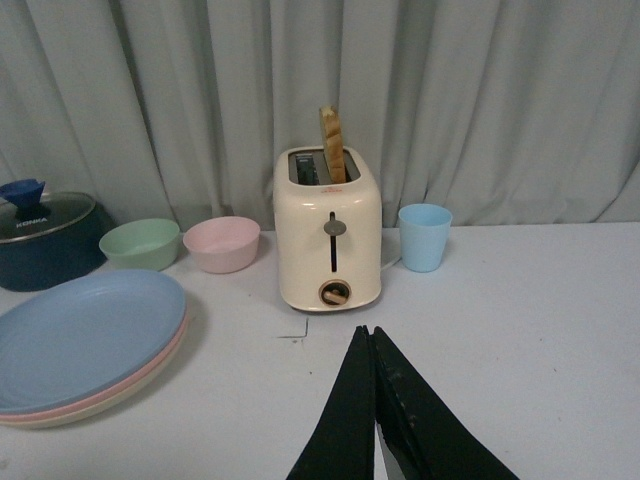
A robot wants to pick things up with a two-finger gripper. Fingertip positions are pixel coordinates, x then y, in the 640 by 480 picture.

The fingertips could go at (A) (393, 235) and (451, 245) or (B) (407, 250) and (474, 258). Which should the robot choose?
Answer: A

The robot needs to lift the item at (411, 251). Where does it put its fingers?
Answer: [[391, 237], [453, 246]]

